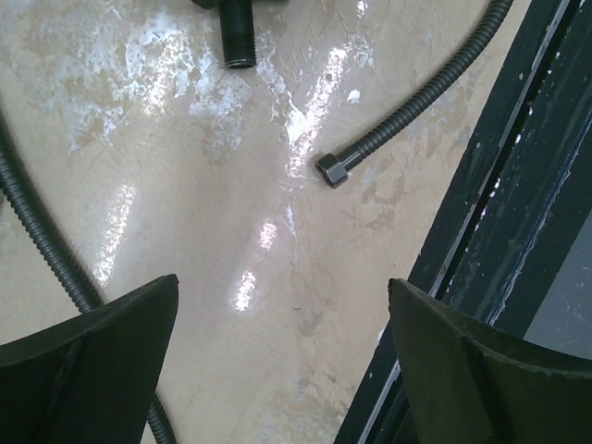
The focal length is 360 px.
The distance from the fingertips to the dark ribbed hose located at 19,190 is 17.7 centimetres.
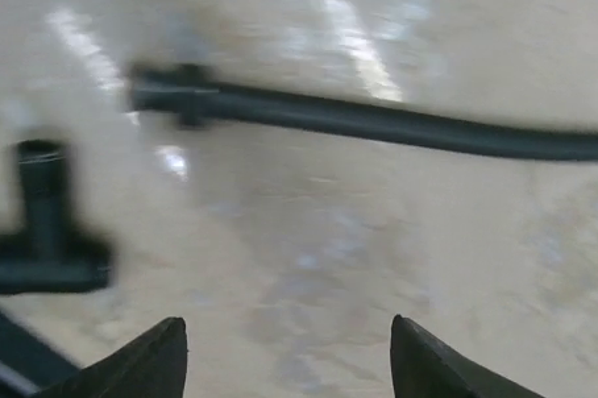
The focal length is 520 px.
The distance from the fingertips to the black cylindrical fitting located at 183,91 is 8.9 centimetres.
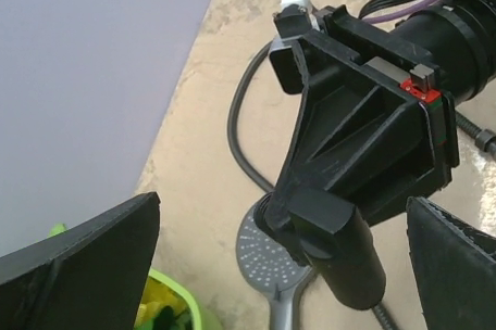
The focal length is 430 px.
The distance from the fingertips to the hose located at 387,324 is 31.3 centimetres.
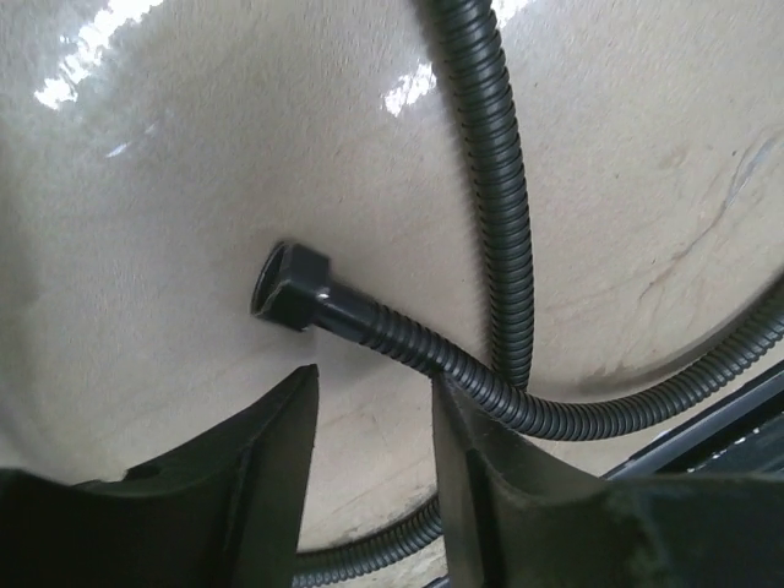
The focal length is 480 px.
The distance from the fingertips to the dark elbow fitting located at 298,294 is 4.0 centimetres.
